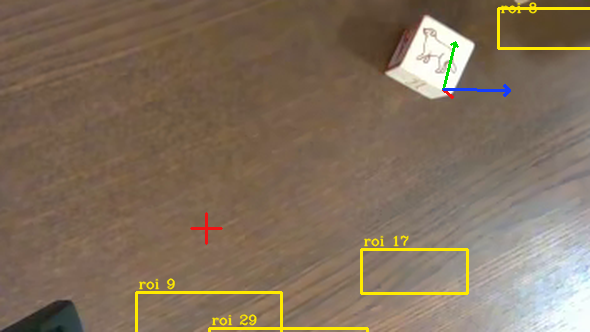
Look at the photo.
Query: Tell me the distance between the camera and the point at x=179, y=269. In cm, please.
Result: About 27.9 cm.
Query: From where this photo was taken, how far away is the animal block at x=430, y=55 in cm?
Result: About 26.0 cm.
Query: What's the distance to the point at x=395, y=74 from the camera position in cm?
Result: About 27.5 cm.
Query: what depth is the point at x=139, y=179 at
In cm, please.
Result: About 27.5 cm.
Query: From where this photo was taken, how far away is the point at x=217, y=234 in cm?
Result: About 28.1 cm.
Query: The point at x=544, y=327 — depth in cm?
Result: About 30.5 cm.
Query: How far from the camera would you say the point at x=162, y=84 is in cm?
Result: About 27.5 cm.
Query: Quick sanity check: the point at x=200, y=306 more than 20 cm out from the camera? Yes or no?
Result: Yes.
